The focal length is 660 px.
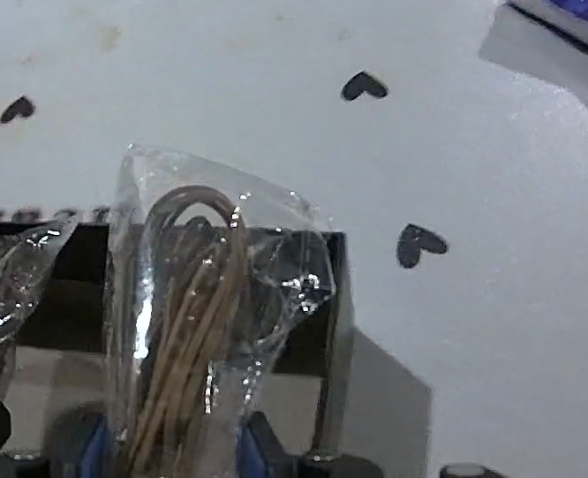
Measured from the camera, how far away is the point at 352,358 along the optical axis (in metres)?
0.279

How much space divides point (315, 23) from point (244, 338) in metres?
0.318

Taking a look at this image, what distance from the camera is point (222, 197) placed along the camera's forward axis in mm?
163

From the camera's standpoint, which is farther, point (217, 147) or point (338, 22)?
point (338, 22)

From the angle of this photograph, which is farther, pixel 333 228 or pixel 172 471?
pixel 333 228

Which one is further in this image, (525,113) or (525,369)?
(525,113)

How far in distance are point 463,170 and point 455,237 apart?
0.043 m

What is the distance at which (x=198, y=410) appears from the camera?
14.3 cm

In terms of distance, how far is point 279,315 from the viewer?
16.1 cm

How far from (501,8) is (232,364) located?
0.352 metres

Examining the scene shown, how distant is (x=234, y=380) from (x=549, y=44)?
1.086ft

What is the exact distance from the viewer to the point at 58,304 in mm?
286

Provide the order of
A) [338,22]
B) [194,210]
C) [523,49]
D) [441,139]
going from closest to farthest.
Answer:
1. [194,210]
2. [441,139]
3. [523,49]
4. [338,22]

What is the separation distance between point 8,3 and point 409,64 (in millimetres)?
358

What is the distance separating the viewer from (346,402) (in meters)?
0.268

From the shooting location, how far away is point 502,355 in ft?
0.886

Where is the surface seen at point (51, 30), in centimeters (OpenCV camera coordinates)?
(-18.4, -16.6, 47.1)

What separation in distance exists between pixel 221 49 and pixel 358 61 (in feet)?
0.301

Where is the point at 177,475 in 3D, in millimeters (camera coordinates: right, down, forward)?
(-25, 52, 137)

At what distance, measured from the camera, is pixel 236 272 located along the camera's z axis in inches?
6.17

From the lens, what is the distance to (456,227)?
31.3cm

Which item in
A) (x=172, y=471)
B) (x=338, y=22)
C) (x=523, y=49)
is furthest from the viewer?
(x=338, y=22)

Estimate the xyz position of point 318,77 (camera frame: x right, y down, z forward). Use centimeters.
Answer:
(1.6, -9.7, 39.0)
